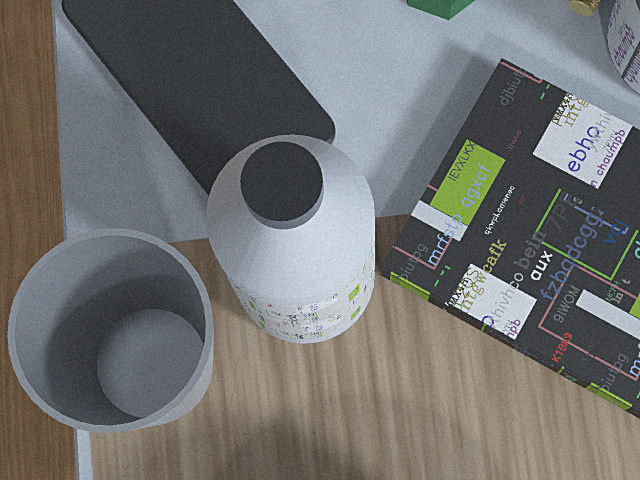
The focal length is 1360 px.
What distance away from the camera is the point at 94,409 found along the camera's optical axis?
599 mm

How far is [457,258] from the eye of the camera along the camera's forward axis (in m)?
0.64

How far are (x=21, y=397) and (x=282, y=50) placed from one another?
0.94 m

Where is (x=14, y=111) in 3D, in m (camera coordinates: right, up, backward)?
(-0.360, 0.152, -1.601)

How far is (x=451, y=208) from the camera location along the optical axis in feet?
2.12

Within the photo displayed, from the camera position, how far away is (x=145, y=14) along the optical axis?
2.244 feet

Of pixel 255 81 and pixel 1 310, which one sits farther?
pixel 1 310

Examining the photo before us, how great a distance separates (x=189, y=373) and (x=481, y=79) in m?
0.20

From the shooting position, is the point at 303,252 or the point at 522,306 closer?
the point at 303,252

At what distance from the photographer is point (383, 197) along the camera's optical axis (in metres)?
0.67

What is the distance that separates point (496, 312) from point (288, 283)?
5.59 inches

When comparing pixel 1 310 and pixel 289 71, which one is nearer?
pixel 289 71

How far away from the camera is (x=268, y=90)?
2.206 feet

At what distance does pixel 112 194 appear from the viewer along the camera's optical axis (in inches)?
26.47

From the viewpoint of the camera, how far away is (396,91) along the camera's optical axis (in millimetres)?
678

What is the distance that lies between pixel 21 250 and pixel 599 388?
1053 millimetres

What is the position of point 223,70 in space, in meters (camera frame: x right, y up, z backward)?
(-0.048, 0.084, -0.676)
